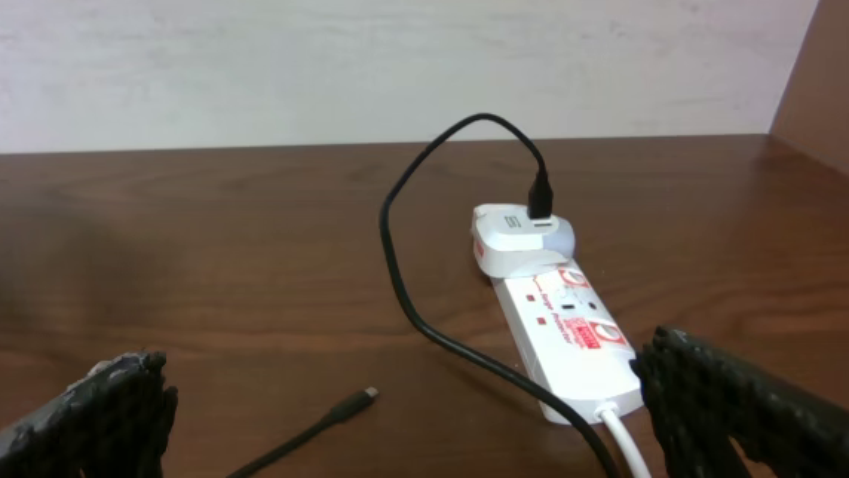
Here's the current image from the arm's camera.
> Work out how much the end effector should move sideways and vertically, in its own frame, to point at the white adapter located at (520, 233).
Right by 9.5 centimeters, then down by 9.1 centimeters.
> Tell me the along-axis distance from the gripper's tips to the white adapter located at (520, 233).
24.0 centimeters.
